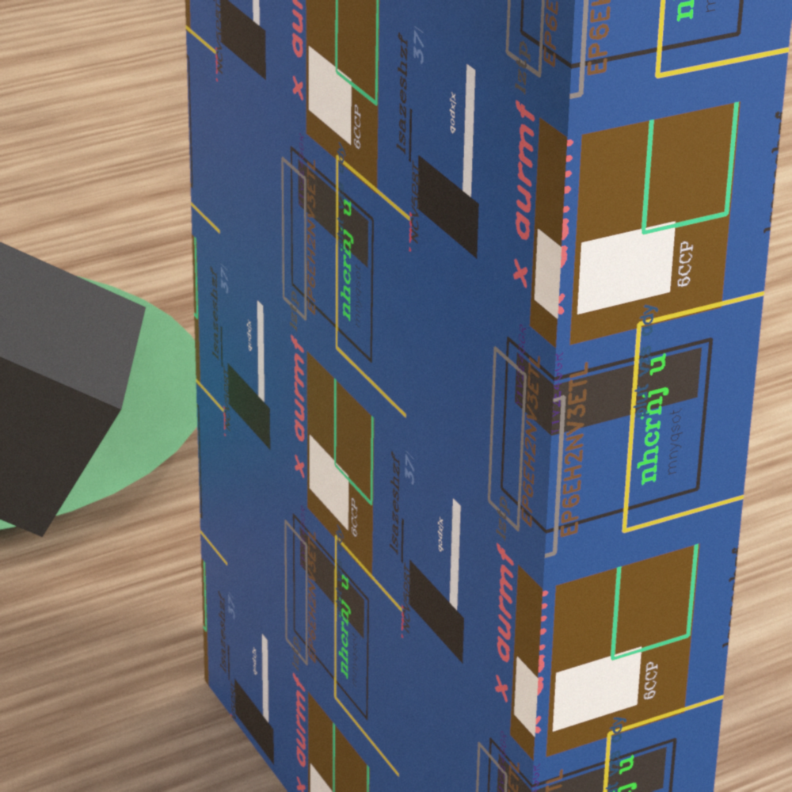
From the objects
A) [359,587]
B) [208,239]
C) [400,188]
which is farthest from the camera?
[208,239]

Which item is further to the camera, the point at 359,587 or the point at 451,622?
the point at 359,587

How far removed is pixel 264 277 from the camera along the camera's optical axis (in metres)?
0.657

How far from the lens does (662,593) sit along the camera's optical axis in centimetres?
57.0

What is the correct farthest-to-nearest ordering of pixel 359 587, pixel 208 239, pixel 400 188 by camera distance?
pixel 208 239 → pixel 359 587 → pixel 400 188

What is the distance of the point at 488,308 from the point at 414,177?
39 mm

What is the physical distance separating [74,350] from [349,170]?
223 millimetres

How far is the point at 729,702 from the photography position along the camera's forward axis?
2.534 ft

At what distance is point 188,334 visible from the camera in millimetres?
940

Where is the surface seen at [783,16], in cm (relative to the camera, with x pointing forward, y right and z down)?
(50.8, 7.9, -7.7)

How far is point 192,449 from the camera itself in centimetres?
89.6

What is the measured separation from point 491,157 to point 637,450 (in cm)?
7.2

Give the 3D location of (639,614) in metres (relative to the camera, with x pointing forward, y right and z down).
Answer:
(0.569, 0.055, 0.050)

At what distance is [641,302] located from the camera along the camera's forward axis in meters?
0.526

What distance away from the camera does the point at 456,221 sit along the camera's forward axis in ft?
1.800

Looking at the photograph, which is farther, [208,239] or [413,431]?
[208,239]

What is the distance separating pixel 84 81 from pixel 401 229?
0.633 m

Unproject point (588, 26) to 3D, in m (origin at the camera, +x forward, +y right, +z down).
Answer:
(0.486, 0.037, -0.072)

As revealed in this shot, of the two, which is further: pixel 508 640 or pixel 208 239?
pixel 208 239

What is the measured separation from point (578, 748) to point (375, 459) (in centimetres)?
9.0

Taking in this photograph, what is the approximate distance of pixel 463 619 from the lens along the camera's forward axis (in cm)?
59.2

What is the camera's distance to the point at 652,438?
54.6cm
